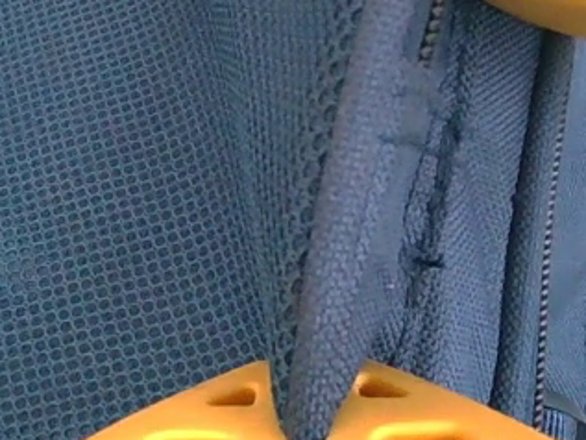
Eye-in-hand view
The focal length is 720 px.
Depth reading at pixel (x=324, y=224)? Write numbers in words.
Answer: Seven centimetres.
Estimate how far from the lens pixel (x=476, y=248) is. Write numbers in words.
Answer: Ten centimetres.
What's the camera's distance to pixel (x=134, y=65)? Write numbers in words.
Answer: Thirteen centimetres.
When you look at this photo, can you tell me which of the two, pixel (x=341, y=117) or pixel (x=60, y=383), is positioned farther away from the camera that took it?
Answer: Pixel (x=60, y=383).
